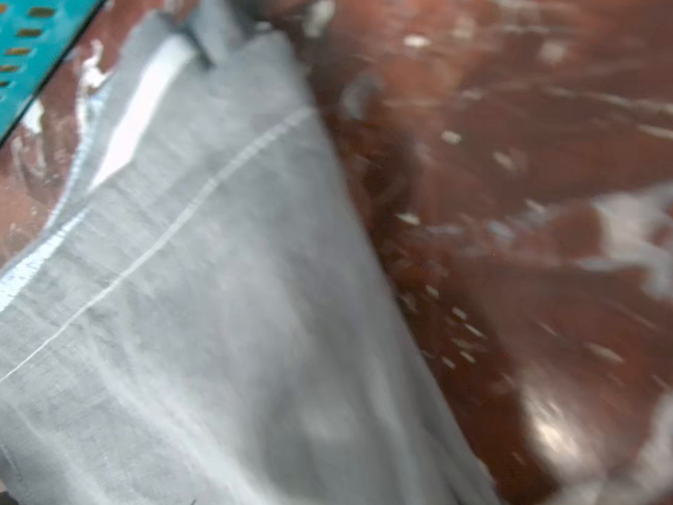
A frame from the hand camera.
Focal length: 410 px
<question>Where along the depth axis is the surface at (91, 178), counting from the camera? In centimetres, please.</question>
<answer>15.9 centimetres</answer>
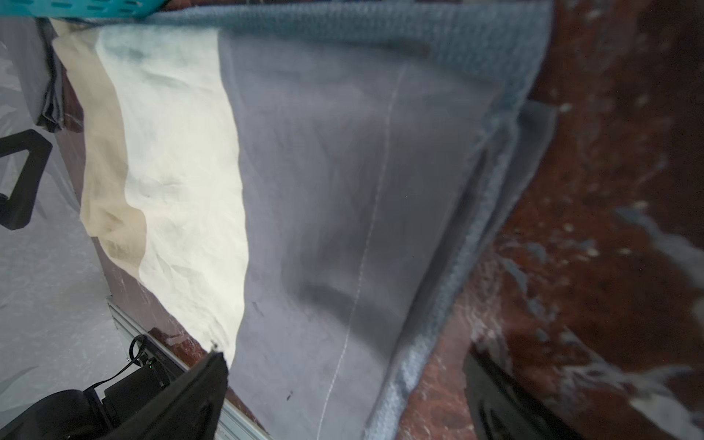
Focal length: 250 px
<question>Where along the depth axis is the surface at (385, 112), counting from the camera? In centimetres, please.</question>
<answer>7.4 centimetres</answer>
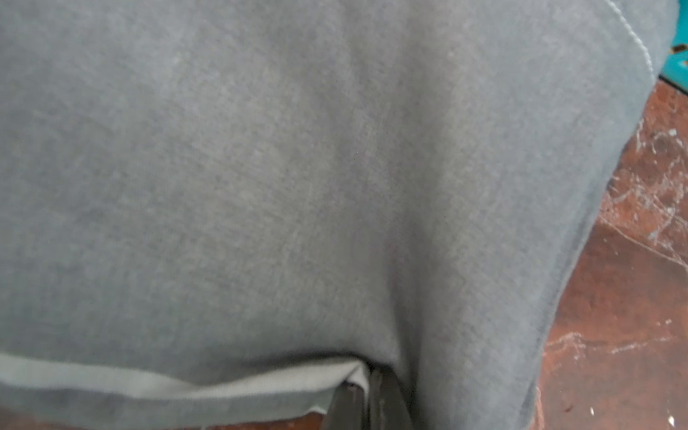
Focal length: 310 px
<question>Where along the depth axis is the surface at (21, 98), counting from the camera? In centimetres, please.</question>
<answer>7.5 centimetres</answer>
